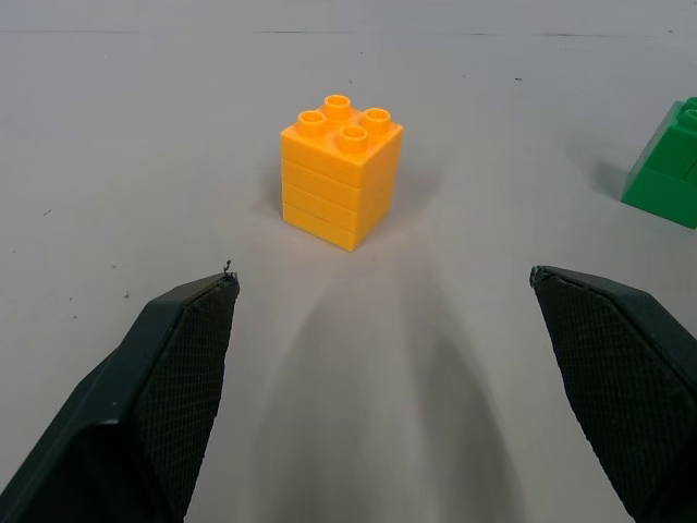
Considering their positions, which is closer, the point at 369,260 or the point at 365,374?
the point at 365,374

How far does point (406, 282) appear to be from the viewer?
0.487 feet

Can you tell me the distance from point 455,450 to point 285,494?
0.142 feet

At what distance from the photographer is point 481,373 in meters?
0.124

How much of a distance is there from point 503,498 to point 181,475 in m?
0.075

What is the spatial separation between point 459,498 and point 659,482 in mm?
50

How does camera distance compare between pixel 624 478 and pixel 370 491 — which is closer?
pixel 624 478

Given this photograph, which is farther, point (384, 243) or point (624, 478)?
point (384, 243)

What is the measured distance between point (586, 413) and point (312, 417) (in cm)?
6.4

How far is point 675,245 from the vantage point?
17.5 cm

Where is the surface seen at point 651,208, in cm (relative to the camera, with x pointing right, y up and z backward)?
(13.2, 2.3, -18.6)

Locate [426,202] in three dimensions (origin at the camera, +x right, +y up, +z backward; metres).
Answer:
(0.033, 0.026, -0.184)

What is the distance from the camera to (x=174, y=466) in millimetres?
64

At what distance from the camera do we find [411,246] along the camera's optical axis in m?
0.163

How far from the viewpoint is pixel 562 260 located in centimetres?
16.2

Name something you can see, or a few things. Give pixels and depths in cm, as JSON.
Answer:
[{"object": "yellow-orange cube", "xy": [340, 170], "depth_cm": 13.8}]

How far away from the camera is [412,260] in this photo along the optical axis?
0.156 meters

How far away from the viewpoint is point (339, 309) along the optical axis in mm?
138
